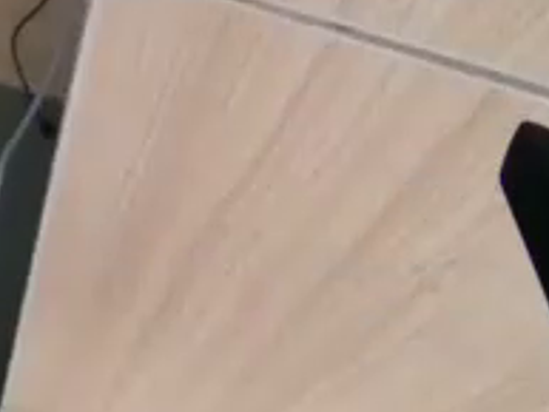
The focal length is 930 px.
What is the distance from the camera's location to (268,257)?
565 mm

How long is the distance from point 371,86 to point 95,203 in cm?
20.2

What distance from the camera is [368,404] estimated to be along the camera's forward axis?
75.9 cm

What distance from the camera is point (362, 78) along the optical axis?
1.307 feet

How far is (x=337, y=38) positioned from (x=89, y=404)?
23.83 inches

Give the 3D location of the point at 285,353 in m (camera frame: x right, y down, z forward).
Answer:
(0.006, 0.108, 0.697)

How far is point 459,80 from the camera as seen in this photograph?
39.4 cm

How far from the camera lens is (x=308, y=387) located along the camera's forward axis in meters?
0.747

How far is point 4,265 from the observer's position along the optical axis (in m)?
1.152

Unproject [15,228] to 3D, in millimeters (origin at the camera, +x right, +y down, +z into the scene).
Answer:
(-334, 30, 1173)

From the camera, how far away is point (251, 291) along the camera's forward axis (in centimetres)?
61.5

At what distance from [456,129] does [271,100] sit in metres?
0.079

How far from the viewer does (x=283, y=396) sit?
2.545ft

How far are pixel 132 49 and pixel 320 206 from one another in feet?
0.491

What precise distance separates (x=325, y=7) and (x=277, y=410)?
20.06 inches

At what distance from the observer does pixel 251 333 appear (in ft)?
2.221

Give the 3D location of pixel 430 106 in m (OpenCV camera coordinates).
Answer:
(0.063, -0.042, 0.410)
